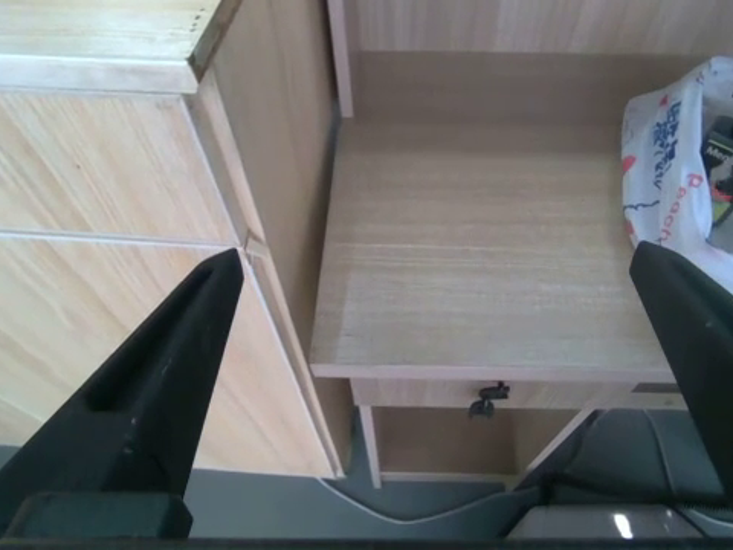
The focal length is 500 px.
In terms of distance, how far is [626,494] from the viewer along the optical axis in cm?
101.5

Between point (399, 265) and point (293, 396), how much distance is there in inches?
9.25

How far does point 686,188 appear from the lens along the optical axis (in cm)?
42.1

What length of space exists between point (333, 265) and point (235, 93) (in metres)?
0.215

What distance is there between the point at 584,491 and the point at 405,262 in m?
0.807

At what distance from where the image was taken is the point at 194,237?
1.220 ft

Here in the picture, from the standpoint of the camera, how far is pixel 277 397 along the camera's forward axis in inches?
24.85

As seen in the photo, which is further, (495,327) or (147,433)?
(495,327)

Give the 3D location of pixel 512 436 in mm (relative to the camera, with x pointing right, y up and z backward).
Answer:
(284, -314, -970)

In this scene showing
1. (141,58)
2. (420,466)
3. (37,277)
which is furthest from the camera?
(420,466)

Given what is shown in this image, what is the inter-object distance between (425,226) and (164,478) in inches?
17.84

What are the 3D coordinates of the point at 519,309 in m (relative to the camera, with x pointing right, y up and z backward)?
(0.143, -0.033, -0.466)

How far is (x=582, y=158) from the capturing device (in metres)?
0.578

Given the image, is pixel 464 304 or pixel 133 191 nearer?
pixel 133 191

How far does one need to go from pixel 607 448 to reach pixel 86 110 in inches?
44.54

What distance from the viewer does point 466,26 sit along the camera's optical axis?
0.668 metres

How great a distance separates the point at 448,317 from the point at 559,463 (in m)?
0.771

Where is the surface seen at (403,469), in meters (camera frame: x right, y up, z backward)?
(0.071, -0.367, -0.946)

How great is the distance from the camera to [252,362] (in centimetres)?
54.5

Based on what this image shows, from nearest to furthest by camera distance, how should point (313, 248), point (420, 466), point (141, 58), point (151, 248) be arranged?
point (141, 58), point (151, 248), point (313, 248), point (420, 466)

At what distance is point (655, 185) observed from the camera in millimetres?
473

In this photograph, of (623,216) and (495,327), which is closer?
(495,327)

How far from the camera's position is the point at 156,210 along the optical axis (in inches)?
13.84
